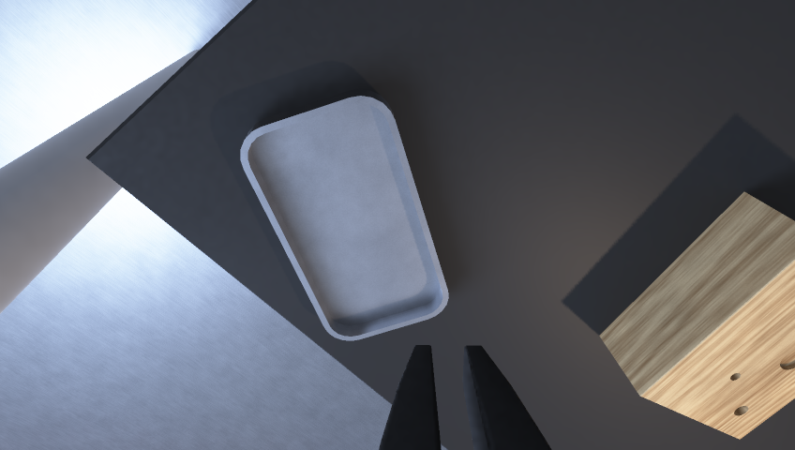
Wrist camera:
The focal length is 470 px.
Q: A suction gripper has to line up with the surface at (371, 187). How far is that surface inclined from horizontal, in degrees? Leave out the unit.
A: 0
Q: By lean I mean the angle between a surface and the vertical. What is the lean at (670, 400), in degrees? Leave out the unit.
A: 90
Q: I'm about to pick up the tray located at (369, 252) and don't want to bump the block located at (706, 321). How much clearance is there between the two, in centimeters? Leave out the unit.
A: 15
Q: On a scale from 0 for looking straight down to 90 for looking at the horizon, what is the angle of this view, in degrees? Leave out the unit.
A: 30
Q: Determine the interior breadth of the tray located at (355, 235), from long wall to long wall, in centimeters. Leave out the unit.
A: 9
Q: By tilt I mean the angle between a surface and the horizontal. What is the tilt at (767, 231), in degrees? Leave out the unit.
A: 90
